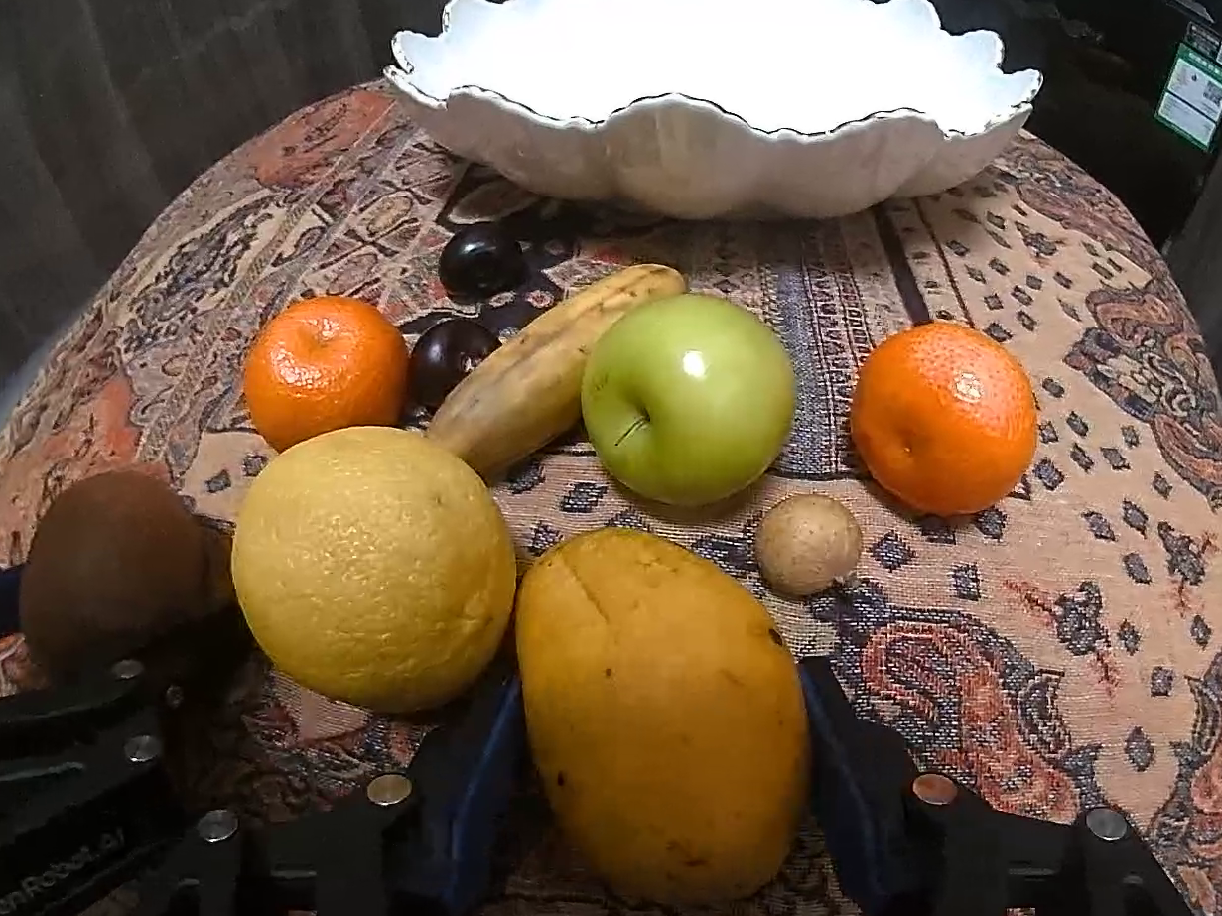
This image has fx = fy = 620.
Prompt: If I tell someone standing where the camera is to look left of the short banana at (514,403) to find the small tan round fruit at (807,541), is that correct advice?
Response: No.

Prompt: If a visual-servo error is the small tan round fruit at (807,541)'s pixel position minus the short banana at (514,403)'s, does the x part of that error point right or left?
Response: Right.

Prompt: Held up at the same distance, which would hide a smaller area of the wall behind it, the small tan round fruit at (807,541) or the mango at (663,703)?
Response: The small tan round fruit.

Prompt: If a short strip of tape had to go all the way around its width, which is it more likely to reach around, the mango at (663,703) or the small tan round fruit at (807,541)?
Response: The small tan round fruit.

